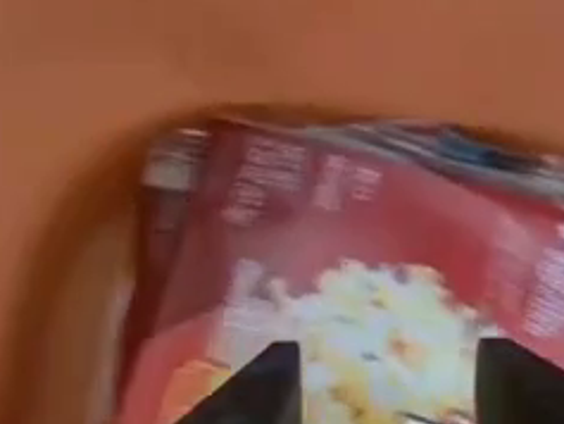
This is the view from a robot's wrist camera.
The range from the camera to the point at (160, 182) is 15.6 cm.
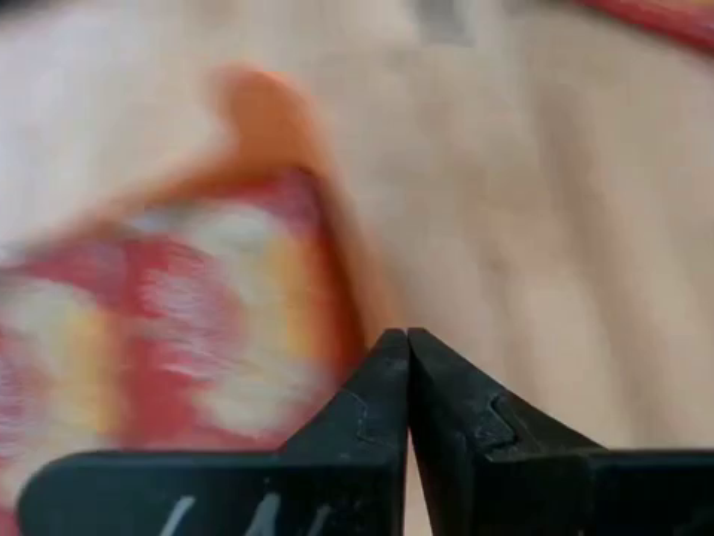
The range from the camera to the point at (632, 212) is 25.9 cm.
